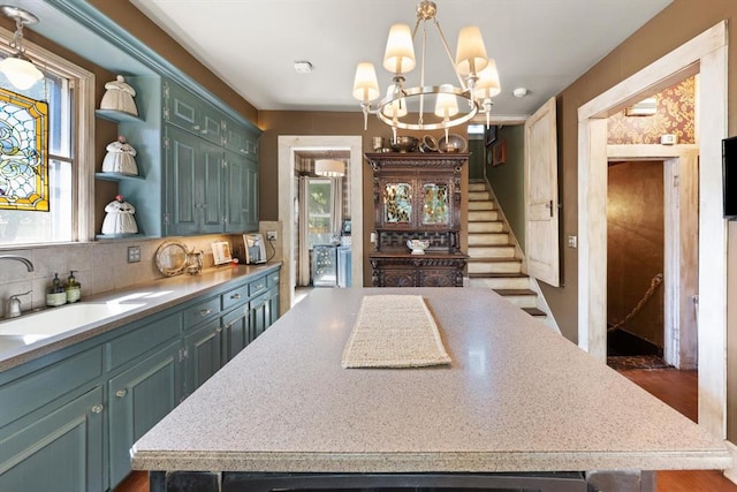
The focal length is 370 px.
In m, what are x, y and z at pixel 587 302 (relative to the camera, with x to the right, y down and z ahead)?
(1.97, 0.51, 3.29)

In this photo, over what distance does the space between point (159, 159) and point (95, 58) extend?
2.20ft

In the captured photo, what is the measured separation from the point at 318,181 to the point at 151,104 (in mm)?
4911

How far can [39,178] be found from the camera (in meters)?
2.01

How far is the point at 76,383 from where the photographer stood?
1504 millimetres

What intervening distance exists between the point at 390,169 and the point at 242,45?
198 cm

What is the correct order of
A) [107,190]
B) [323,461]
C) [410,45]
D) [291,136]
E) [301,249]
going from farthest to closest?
[301,249]
[291,136]
[107,190]
[410,45]
[323,461]

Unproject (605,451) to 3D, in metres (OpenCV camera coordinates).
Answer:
(0.46, 0.40, 0.71)

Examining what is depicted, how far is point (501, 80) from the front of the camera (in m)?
3.50

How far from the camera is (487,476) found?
2.37 feet

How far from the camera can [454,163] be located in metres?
4.15

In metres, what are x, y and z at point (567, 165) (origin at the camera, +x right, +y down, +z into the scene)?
(1.99, -0.81, 3.67)

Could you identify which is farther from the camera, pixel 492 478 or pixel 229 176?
pixel 229 176

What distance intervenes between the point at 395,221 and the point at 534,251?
162 centimetres

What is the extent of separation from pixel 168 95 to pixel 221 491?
8.76ft

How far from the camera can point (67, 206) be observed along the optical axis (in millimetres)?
2199

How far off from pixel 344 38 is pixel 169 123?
1413 millimetres

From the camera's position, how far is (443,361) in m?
1.11

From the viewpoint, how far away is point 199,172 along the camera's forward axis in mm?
3039

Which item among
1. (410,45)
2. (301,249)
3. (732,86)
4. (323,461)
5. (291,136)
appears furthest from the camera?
(301,249)

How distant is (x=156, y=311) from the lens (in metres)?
1.98

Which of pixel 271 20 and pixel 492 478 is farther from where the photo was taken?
pixel 271 20
